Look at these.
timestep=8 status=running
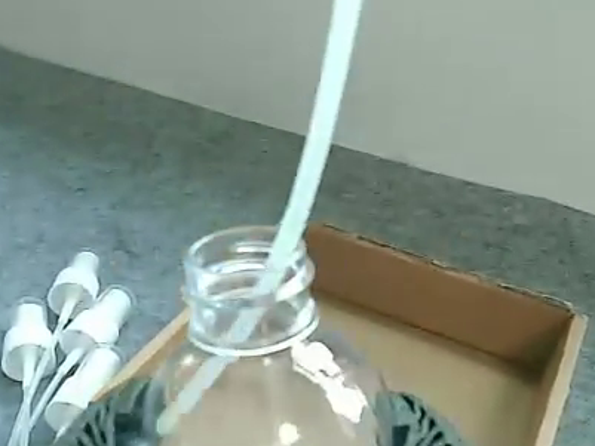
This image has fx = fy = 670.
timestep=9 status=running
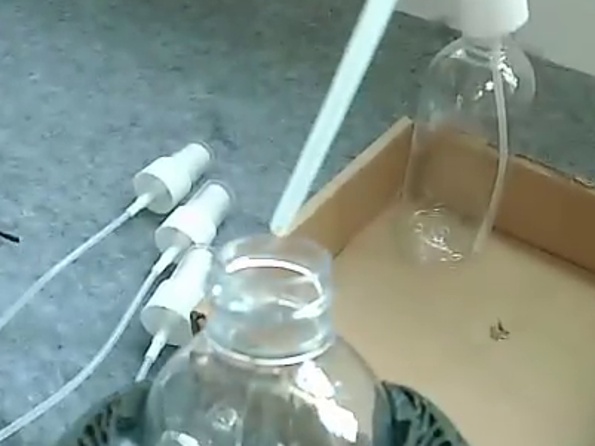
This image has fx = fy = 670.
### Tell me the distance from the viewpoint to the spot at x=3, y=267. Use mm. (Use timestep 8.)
366 millimetres

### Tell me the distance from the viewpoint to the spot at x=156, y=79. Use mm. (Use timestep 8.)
569 millimetres

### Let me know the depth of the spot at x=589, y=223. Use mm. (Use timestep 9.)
284 millimetres

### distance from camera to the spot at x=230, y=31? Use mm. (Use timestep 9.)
447 millimetres

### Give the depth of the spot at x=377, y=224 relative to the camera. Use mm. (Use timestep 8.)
421 millimetres

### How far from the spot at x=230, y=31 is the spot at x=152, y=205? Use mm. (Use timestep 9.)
180 millimetres

